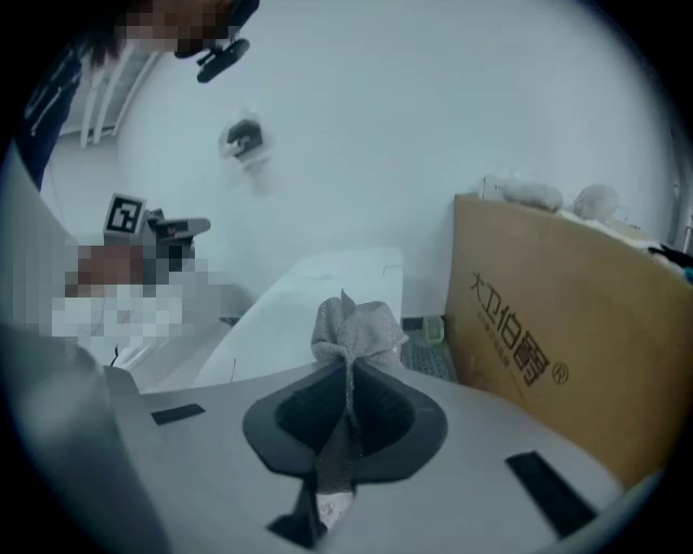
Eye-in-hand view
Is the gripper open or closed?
Closed on some fabric.
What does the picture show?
A wide-angle view from a gripper holding a piece of grey fabric, with a large brown cardboard box on the right, a white surface ahead and a partly visible person with another device on the left.
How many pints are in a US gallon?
There are 8 pints in a US gallon.
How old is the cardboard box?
I can't tell its age from a photo.
Need depth of the grey woven cloth near column 353, row 329 from the camera. (Unit: centimetres)
11.7 centimeters
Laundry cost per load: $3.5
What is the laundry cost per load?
$3.5 per load.
